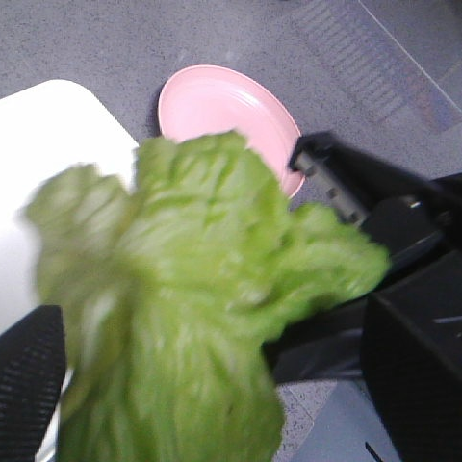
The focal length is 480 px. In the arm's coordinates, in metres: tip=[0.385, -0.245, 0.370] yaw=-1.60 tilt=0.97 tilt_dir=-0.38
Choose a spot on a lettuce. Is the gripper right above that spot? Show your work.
Lettuce: pixel (185, 271)
Going straight down, the gripper lands at: (211, 330)
Offset right in the picture ≈ -0.009 m
Offset up in the picture ≈ 0.013 m
Picture right, in the arm's axes = (cos(yaw), sin(yaw)) = (cos(-1.60), sin(-1.60)) = (-0.029, -1.000)
Picture up, in the arm's axes = (-sin(yaw), cos(yaw)) = (1.000, -0.029)
Move = offset right × picture right + offset up × picture up = -0.009 × (-0.029, -1.000) + 0.013 × (1.000, -0.029) = (0.013, 0.009) m
Goal = tip + move = (0.385, -0.245) + (0.013, 0.009) = (0.398, -0.236) m
Distance to move = √(0.013² + 0.009²) = 0.016 m
Lined up (within 0.02 m)? 0.016 < 0.02, so yes
